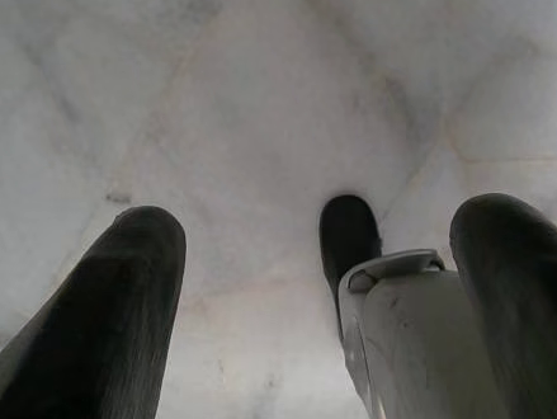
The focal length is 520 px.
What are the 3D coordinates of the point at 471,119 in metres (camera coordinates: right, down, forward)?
(0.226, -0.105, 0.599)

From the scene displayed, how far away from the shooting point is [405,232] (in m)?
0.615

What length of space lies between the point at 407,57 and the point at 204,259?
0.343m

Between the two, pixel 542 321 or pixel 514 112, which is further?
pixel 514 112

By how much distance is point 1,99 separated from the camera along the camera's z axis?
2.135 feet

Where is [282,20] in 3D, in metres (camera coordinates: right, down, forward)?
(0.005, -0.223, 0.609)

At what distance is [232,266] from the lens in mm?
638

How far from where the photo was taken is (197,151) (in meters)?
0.631

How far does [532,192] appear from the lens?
59.9cm

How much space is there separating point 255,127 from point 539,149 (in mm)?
336

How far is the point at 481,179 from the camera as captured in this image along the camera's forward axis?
0.603 meters

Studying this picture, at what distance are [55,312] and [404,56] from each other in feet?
1.947

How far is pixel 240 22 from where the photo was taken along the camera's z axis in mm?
613

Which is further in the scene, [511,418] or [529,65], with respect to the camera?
[529,65]

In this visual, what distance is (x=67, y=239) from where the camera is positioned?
2.149ft

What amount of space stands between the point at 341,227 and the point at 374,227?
0.135 ft

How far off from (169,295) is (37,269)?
0.647m

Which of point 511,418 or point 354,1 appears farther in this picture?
point 354,1

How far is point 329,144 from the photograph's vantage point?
2.019 ft

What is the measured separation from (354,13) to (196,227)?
0.319 metres

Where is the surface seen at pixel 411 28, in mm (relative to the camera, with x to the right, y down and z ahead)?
(156, -211, 596)
